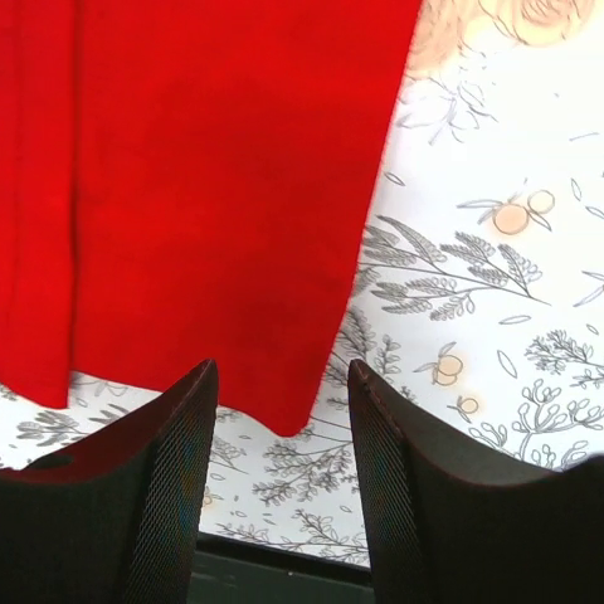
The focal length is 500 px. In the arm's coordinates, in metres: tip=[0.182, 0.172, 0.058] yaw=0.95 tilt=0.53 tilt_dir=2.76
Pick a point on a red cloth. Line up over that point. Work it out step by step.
Red cloth: pixel (127, 185)
Where the gripper would land: (298, 319)
Offset right in the image ≈ -0.061 m
Offset up in the image ≈ 0.049 m
Image right, in the arm's axes = (cos(yaw), sin(yaw)) = (cos(0.95), sin(0.95)) = (0.582, 0.813)
Image up, in the arm's axes = (-sin(yaw), cos(yaw)) = (-0.813, 0.582)
Move = offset right × image right + offset up × image up = -0.061 × (0.582, 0.813) + 0.049 × (-0.813, 0.582) = (-0.075, -0.021) m
Goal = tip + move = (0.182, 0.172) + (-0.075, -0.021) = (0.107, 0.151) m
Distance to move = √((-0.075)² + (-0.021)²) = 0.078 m
Lined up before the move (within 0.02 m)? 0.078 ≥ 0.02, so no
